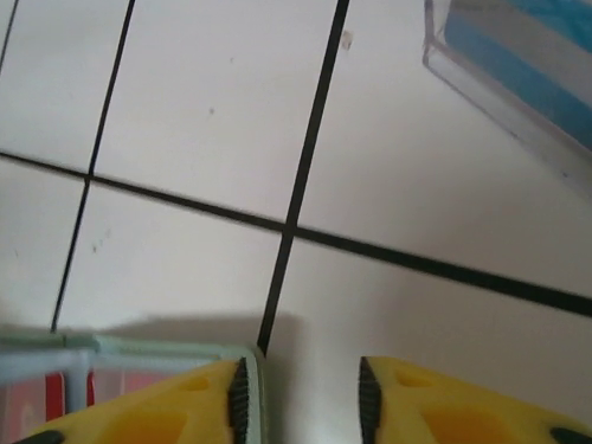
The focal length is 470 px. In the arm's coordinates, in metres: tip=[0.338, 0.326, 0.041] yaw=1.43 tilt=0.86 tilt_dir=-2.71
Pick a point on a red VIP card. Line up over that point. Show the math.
Red VIP card: pixel (15, 407)
Spot straight below the gripper: (362, 369)
Gap right in the picture ≈ -0.133 m
Gap up in the picture ≈ -0.019 m
Picture right, in the arm's axes = (cos(yaw), sin(yaw)) = (cos(1.43), sin(1.43)) = (0.140, 0.990)
Picture up, in the arm's axes = (-sin(yaw), cos(yaw)) = (-0.990, 0.140)
Move = gap right * picture right + gap up * picture up = -0.133 * (0.140, 0.990) + (-0.019) * (-0.990, 0.140) = (0.000, -0.134) m
Goal = tip + move = (0.338, 0.326) + (0.000, -0.134) = (0.338, 0.192) m
Distance to move = sqrt(0.000^2 + (-0.134)^2) = 0.134 m
Lined up already (within 0.02 m)? 0.134 >= 0.02, so no
